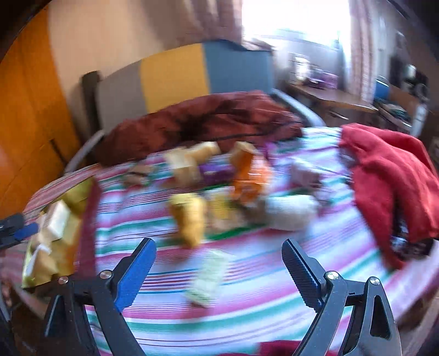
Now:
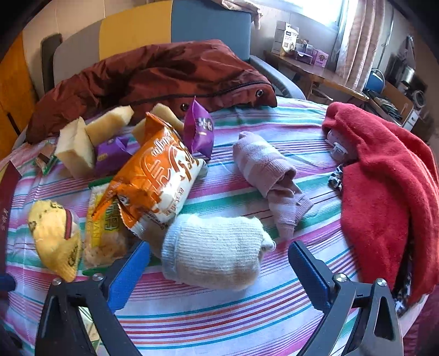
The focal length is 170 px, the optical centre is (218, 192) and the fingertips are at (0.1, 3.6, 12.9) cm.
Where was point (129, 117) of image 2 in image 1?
[217, 149]
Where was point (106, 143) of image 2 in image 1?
[205, 164]
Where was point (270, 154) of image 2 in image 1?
[307, 167]
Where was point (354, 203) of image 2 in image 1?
[360, 188]
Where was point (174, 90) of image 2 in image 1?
[240, 131]
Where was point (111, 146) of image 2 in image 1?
[211, 166]
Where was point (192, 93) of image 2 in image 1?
[253, 133]
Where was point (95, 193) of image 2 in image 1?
[210, 193]
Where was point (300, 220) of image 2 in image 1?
[328, 199]
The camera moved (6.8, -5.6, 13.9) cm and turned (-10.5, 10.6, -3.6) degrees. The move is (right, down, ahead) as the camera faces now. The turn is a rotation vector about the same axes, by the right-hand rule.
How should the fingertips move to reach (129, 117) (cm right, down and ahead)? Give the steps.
Match in image 1: (217, 149)
Lens distortion: too large to triangulate
Estimated depth ≈ 20.8 cm
Right of the camera ≈ -13.2 cm
Down from the camera ≈ -11.1 cm
From the fingertips = (right, down, depth) − fingertips = (-13.2, -11.1, 20.8) − (0.1, 3.6, 12.9) = (-13.3, -14.7, 7.9) cm
Between the fingers? no
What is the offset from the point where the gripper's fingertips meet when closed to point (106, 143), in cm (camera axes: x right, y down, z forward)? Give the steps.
Match in image 1: (205, 164)
Lens distortion: too large to triangulate
Estimated depth ≈ 18.0 cm
Right of the camera ≈ -14.8 cm
Down from the camera ≈ -6.5 cm
From the fingertips = (right, down, depth) − fingertips = (-14.8, -6.5, 18.0) − (0.1, 3.6, 12.9) = (-14.9, -10.1, 5.1) cm
Between the fingers? no
